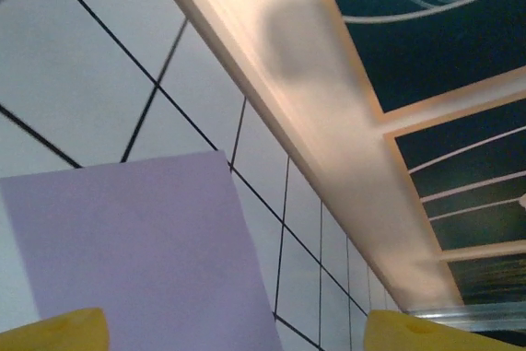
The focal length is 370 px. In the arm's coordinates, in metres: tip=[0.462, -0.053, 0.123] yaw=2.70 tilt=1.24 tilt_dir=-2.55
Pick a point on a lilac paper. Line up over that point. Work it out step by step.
Lilac paper: at (144, 241)
Spot straight below the gripper: (8, 347)
Error right in the picture ~ 0.065 m
Error up in the picture ~ 0.067 m
Picture right, in the arm's axes = (cos(yaw), sin(yaw)) = (cos(2.70), sin(2.70)) = (-0.904, 0.427)
Picture up, in the arm's axes = (-sin(yaw), cos(yaw)) = (-0.427, -0.904)
Move = error right * picture right + error up * picture up = 0.065 * (-0.904, 0.427) + 0.067 * (-0.427, -0.904) = (-0.087, -0.033) m
Goal = tip + move = (0.462, -0.053) + (-0.087, -0.033) = (0.375, -0.086) m
Distance to move = sqrt((-0.087)**2 + (-0.033)**2) = 0.093 m
Lined up before moving (within 0.02 m)? 0.093 >= 0.02, so no
